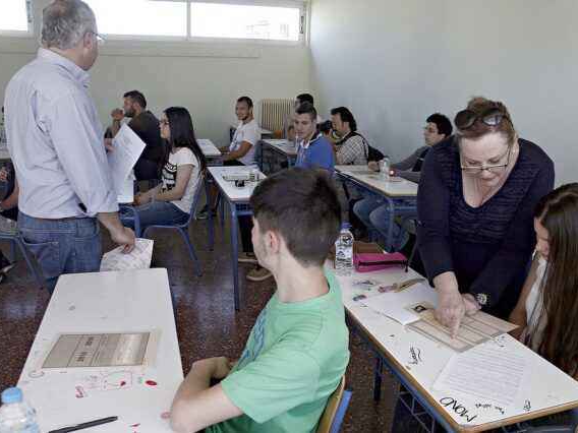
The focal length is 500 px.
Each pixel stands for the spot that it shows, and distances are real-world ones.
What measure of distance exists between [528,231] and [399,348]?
61 cm

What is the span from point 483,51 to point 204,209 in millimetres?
3405

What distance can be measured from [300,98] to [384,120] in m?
1.19

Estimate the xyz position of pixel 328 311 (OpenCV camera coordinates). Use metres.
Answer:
(0.08, 0.21, 1.08)

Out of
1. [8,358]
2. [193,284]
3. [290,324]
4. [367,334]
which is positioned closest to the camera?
[290,324]

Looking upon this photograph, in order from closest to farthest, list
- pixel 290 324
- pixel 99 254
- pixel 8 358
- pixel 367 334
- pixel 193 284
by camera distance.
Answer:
pixel 290 324, pixel 367 334, pixel 99 254, pixel 8 358, pixel 193 284

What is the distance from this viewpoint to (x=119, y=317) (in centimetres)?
151

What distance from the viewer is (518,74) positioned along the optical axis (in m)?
3.79

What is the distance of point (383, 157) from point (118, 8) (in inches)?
197

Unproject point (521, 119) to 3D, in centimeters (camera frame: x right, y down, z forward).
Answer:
(177, -74, 377)

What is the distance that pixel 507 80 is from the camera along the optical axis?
12.9 ft

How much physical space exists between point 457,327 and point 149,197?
9.28 ft

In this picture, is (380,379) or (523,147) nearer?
(523,147)

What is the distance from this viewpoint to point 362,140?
204 inches

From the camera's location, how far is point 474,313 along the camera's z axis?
1.62 m

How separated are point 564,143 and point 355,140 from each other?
7.04 feet

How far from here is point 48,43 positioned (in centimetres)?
176

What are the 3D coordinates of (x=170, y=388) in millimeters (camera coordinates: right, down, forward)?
(-275, 401, 1172)

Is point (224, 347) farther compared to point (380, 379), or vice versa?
point (224, 347)

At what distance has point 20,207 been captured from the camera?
6.24 ft

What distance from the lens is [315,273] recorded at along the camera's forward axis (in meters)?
1.12

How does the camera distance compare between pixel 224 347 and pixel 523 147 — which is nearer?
pixel 523 147

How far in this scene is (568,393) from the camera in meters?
1.22
